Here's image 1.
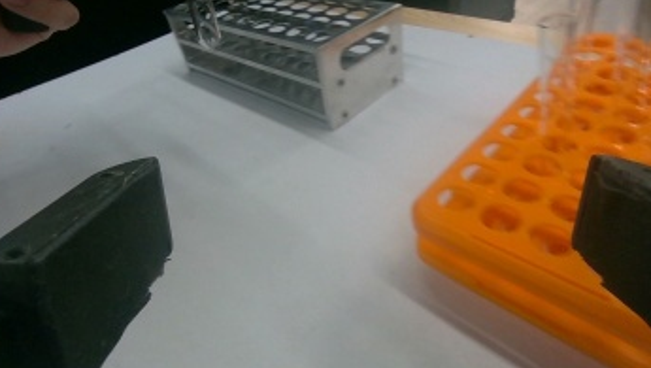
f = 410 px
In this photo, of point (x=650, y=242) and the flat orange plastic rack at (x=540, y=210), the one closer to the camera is point (x=650, y=242).
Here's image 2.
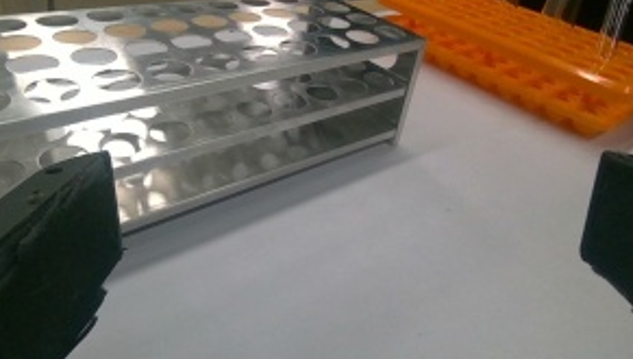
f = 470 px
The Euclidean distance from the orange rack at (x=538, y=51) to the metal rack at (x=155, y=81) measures 12.3 in.
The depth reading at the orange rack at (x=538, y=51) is 14.7 in.
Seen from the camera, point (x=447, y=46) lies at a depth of 17.1 in.
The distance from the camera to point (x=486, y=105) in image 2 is 15.5 in.
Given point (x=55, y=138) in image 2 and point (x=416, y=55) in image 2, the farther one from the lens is point (x=416, y=55) in image 2.
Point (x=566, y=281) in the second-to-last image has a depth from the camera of 6.1 in.
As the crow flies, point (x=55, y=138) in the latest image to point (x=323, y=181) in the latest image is 5.6 in.
